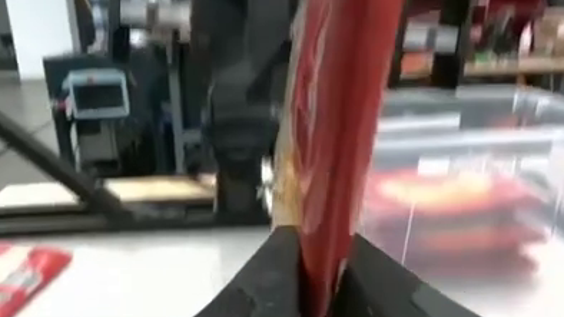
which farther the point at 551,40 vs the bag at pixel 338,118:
point at 551,40
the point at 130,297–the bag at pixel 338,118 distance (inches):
15
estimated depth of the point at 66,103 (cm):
232
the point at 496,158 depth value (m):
0.37
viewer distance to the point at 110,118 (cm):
234
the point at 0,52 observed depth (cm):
443
